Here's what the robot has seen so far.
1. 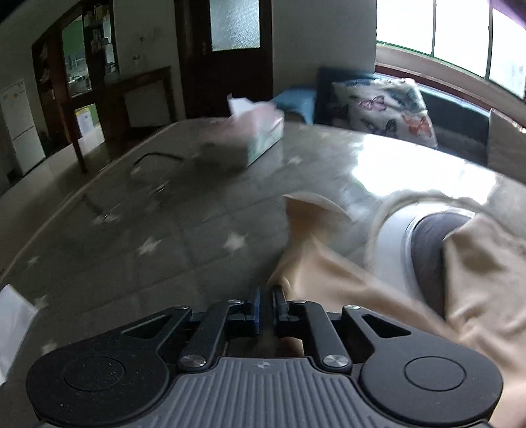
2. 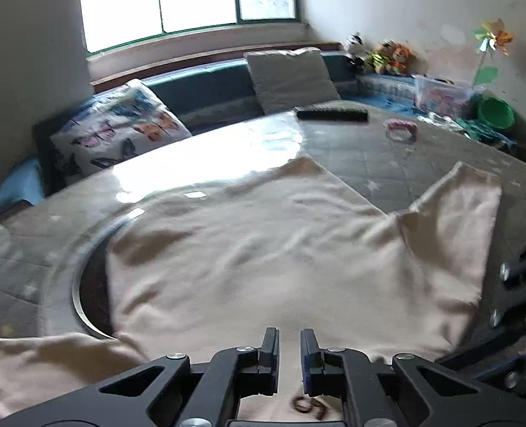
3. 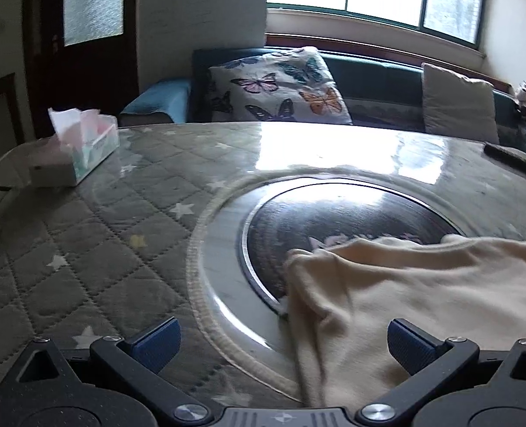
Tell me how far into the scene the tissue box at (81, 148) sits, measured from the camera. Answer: 34.6 cm.
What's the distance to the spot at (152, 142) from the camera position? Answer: 46.9 cm.
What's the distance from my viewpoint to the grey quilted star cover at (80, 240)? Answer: 26.6 cm.
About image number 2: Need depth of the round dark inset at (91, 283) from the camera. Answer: 29.1 cm.
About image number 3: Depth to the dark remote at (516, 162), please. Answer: 51.1 cm.
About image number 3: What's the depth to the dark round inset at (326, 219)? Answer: 31.2 cm.
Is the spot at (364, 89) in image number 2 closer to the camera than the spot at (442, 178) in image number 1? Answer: No.
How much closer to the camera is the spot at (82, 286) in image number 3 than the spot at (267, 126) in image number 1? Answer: 12.5 cm.
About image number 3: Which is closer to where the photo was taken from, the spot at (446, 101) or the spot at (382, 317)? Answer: The spot at (382, 317).
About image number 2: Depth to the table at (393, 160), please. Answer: 45.6 cm.
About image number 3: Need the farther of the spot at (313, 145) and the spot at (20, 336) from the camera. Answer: The spot at (313, 145).
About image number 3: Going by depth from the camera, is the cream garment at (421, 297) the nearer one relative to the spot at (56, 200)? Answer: Yes.
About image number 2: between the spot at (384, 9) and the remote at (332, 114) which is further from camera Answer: The spot at (384, 9).
